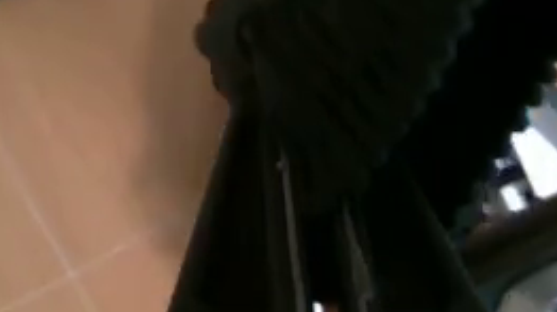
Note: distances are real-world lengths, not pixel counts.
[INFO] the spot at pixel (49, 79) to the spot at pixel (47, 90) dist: 0.02m
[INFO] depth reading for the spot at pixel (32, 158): 1.22m
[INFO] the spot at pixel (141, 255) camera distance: 1.24m
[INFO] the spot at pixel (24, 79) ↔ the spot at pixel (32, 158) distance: 0.14m
